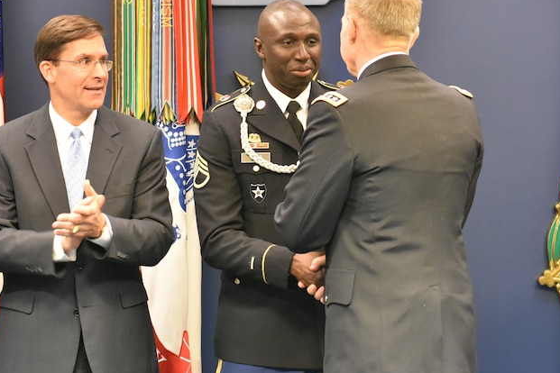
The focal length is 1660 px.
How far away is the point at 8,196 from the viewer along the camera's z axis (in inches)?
177

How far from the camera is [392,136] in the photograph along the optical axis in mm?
3753

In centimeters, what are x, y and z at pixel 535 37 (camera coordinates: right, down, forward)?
(105, -61, 681)

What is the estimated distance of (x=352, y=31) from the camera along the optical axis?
3.96 metres

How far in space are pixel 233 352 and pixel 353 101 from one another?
3.90 feet

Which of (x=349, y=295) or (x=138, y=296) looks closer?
(x=349, y=295)

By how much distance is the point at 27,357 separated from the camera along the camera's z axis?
4375 mm

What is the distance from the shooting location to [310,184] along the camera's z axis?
376 centimetres

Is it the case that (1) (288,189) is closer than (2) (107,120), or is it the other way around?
(1) (288,189)

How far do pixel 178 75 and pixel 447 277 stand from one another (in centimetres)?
262

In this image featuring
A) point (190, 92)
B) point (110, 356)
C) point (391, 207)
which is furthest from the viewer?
point (190, 92)

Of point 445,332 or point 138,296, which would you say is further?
point 138,296

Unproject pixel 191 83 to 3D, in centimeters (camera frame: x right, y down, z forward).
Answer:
(-34, -39, 628)

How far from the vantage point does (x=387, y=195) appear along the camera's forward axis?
12.2 feet

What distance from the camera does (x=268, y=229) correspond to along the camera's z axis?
15.7 feet

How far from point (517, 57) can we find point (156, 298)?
182cm

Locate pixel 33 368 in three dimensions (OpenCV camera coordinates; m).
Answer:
(-0.65, 0.48, 4.36)

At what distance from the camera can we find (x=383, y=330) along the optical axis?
12.3 feet

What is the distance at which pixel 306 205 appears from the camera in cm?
378

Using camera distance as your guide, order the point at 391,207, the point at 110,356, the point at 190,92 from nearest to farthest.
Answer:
the point at 391,207, the point at 110,356, the point at 190,92

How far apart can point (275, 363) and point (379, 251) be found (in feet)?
3.10

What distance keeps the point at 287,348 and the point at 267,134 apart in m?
0.63

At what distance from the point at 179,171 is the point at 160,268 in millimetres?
389
